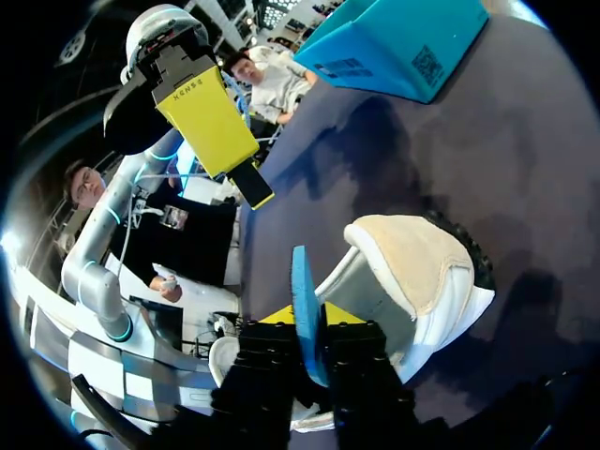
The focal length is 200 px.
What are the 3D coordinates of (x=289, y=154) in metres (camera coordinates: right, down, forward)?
(-0.071, -0.226, 0.552)

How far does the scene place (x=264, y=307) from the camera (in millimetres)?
405

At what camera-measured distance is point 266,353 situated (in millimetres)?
67

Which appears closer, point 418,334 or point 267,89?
point 418,334

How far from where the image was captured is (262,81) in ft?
3.646

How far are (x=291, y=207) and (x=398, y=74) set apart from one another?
335 millimetres

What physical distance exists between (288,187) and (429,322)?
45.1cm

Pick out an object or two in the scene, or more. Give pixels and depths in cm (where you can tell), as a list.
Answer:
- thin blue insole (305, 292)
- shoe (422, 272): 6.5 cm

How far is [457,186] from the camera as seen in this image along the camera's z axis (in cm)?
14.6

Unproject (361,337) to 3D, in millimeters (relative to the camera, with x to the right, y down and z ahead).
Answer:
(21, 45, 74)

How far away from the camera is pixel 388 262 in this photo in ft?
0.215

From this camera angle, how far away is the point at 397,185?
210 millimetres

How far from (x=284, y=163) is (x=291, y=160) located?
0.045 meters

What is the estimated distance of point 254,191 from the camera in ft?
0.498

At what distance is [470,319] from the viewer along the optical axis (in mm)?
91

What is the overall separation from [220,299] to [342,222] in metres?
3.257

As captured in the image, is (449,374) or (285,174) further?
(285,174)

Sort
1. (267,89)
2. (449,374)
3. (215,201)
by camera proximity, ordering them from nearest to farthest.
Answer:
(449,374)
(267,89)
(215,201)
